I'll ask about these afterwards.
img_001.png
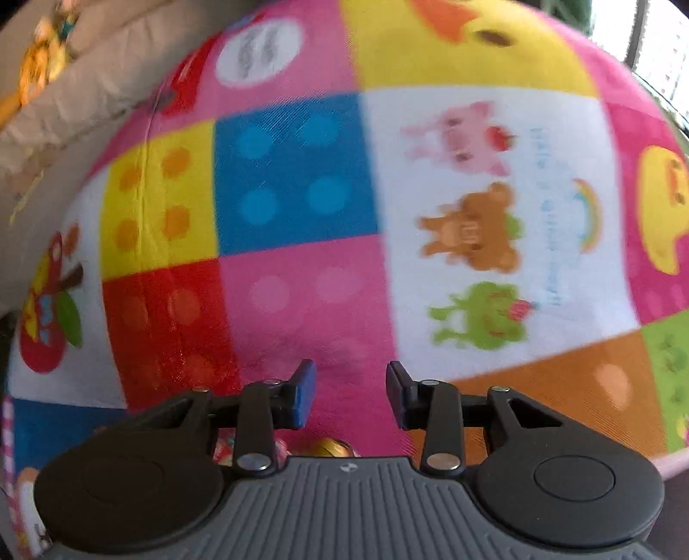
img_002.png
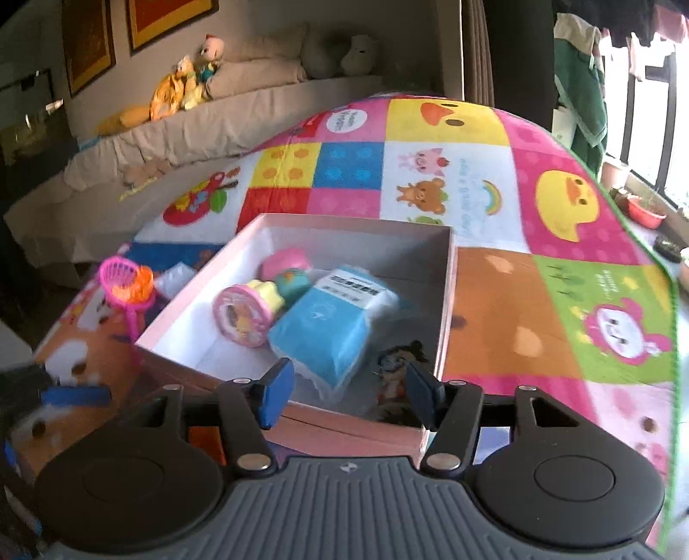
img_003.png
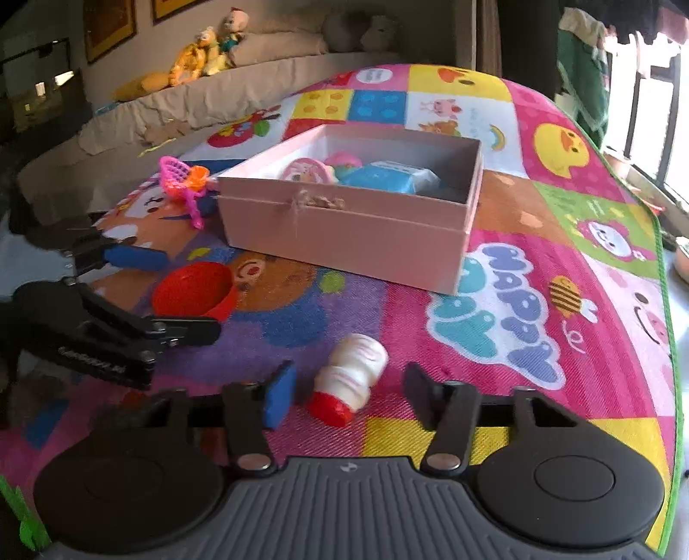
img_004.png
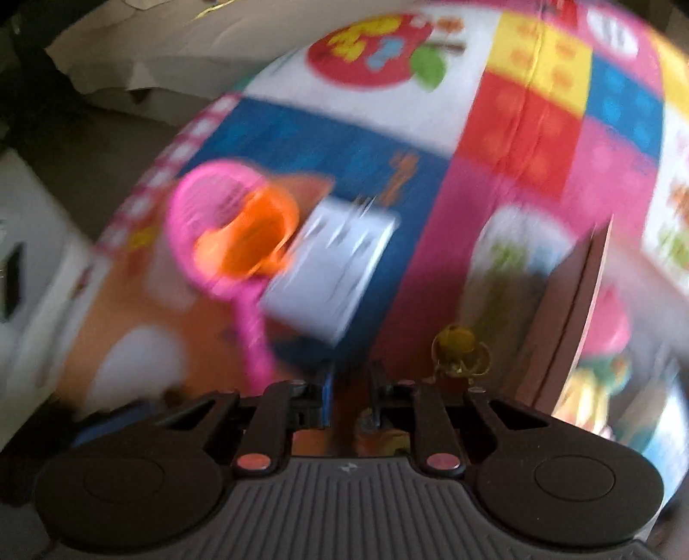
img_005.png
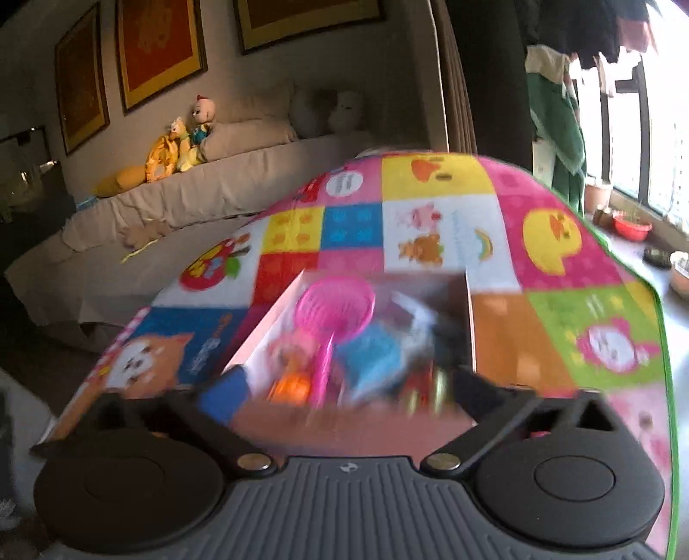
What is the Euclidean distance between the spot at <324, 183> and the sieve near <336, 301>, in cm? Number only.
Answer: 33.9
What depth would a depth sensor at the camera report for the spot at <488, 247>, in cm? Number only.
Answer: 46.5
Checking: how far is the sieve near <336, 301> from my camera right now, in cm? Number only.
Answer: 35.0
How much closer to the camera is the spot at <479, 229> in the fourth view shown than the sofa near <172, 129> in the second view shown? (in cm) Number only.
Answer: 105.3
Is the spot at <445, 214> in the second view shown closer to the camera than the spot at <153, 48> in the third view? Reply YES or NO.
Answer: YES
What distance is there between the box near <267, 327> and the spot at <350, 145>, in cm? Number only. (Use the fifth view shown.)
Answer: 104.5
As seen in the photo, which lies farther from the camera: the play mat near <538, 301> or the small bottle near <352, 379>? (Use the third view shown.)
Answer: play mat
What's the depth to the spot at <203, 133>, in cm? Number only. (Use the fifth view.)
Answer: 135.0
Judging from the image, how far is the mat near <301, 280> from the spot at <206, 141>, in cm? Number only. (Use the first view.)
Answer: 11.5
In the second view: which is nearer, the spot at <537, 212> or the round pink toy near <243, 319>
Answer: round pink toy near <243, 319>
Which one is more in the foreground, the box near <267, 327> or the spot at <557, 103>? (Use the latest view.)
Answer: box near <267, 327>
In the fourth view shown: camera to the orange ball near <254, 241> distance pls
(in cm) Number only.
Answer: 17.2
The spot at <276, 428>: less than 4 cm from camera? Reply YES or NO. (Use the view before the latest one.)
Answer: NO
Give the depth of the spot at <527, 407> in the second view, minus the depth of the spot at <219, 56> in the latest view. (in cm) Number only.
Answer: -113.7
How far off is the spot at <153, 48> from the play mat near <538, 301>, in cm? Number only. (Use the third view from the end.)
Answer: 232.1
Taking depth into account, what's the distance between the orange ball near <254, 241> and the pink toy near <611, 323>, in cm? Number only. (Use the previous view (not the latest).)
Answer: 21.5
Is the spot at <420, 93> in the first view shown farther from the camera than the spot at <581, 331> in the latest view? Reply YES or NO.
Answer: NO
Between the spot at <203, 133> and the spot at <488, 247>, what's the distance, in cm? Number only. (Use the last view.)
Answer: 148.2
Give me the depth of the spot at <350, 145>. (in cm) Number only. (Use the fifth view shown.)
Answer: 116.3
